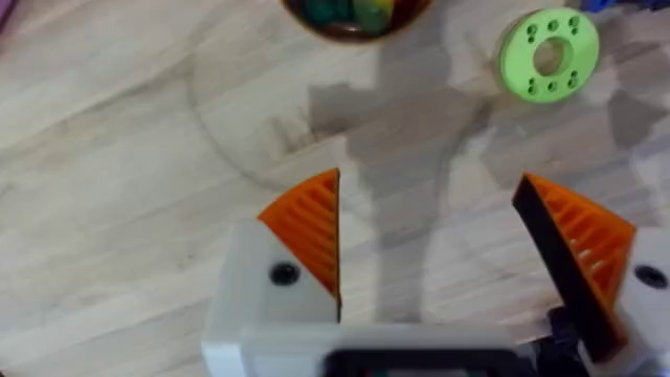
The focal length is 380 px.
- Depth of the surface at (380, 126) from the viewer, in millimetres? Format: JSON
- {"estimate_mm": 425}
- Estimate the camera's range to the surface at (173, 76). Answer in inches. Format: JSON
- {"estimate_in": 17}
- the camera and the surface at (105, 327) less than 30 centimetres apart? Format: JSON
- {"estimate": false}
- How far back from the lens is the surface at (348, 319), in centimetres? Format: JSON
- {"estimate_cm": 49}
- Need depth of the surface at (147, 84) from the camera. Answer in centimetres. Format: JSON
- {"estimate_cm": 43}
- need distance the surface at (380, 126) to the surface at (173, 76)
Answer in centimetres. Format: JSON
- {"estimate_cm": 24}
